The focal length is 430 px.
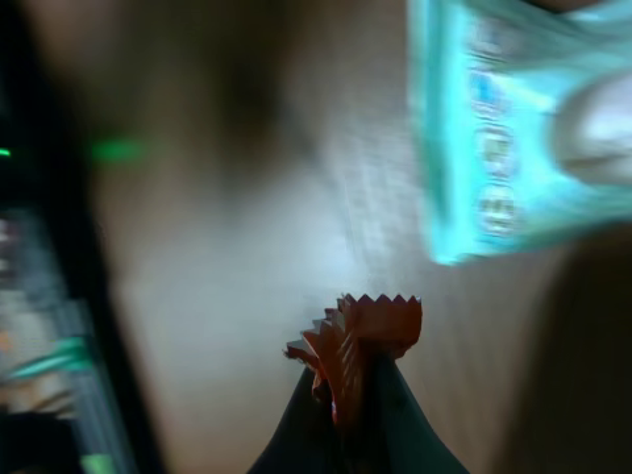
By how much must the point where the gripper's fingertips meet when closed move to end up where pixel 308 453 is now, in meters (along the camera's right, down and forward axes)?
(-0.006, -0.005, -0.036)

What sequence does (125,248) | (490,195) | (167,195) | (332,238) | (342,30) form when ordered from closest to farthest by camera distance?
(490,195), (342,30), (332,238), (167,195), (125,248)

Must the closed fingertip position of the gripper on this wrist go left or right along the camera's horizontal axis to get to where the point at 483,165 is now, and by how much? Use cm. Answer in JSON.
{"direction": "right", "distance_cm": 3.7}

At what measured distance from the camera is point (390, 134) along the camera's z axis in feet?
0.505

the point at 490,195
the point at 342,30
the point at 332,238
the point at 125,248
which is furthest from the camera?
the point at 125,248

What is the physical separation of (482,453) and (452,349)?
0.041m

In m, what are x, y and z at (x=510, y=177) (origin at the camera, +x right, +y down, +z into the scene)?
(0.047, -0.014, 0.100)

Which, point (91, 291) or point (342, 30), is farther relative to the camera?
point (91, 291)

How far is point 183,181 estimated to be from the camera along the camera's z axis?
23.1 cm

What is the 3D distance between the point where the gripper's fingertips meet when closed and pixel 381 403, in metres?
0.025

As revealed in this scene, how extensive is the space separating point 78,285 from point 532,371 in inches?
10.83

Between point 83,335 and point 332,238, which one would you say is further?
point 83,335

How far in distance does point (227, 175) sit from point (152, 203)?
67mm

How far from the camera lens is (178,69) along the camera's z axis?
0.217m

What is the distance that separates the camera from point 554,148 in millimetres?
90

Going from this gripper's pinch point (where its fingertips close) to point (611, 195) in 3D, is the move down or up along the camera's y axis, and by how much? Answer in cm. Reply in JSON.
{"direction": "up", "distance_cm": 4.3}

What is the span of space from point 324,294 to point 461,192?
0.089 m

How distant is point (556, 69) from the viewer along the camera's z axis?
0.090 metres

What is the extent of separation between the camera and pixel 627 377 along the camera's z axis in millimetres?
122

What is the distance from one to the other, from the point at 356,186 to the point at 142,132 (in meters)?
0.142

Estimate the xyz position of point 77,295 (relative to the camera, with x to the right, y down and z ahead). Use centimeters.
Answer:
(-15.6, 3.8, 28.9)

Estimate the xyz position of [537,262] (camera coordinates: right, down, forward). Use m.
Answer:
(0.071, 0.008, 0.131)

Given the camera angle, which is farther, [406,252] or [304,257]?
[304,257]

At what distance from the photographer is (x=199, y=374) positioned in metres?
0.255

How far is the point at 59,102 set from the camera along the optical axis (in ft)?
0.960

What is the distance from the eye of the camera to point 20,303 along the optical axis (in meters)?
0.320

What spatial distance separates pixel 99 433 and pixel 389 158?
0.928 ft
